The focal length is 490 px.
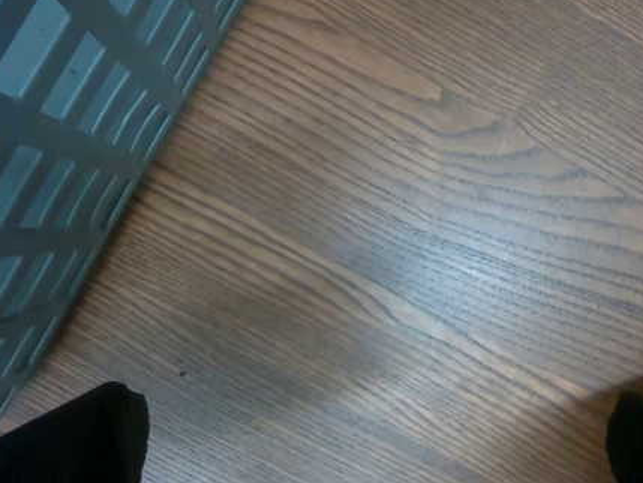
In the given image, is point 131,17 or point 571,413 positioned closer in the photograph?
point 131,17

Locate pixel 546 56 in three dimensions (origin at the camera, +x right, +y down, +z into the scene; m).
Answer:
(0.139, -0.115, 0.287)

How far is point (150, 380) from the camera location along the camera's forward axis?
11.29 inches

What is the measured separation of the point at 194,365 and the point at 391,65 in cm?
21.0

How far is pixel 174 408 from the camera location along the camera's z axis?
0.939 feet

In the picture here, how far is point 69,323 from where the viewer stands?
28.8 cm

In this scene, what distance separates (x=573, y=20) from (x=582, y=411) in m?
0.243

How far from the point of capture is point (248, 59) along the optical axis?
0.952 ft

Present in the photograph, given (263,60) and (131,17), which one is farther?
(263,60)

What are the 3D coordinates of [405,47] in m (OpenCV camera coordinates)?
(0.051, -0.117, 0.289)

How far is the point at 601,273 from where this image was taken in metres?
0.283

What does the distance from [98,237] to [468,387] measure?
221 mm

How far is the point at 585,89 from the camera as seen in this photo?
11.27 inches

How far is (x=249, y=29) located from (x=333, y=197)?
0.110 m

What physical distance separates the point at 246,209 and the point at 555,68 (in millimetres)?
207

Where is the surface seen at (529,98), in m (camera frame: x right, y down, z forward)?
(0.128, -0.088, 0.287)

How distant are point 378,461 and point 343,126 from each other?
19.8 centimetres

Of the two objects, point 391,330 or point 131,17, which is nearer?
point 131,17

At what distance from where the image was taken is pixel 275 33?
29.0 cm

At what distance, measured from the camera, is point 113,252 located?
289 mm

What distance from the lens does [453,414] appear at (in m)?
0.283
